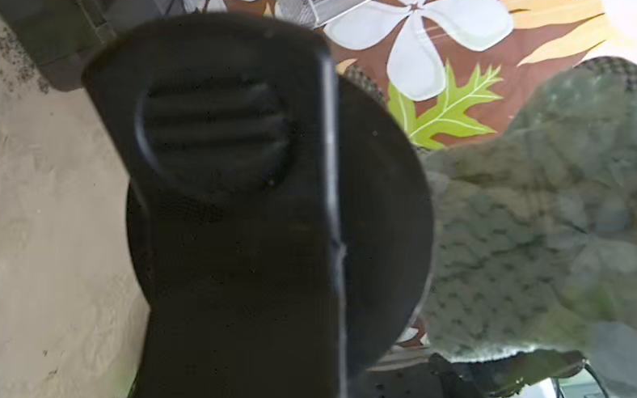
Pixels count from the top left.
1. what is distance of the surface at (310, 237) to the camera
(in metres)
0.085 metres
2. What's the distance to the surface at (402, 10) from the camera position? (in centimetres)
69.5 centimetres
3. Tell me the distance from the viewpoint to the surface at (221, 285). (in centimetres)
8.5 centimetres
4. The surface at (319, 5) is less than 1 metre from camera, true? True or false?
true
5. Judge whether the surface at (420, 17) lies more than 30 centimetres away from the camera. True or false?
true
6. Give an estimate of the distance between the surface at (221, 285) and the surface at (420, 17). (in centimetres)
67.0 centimetres
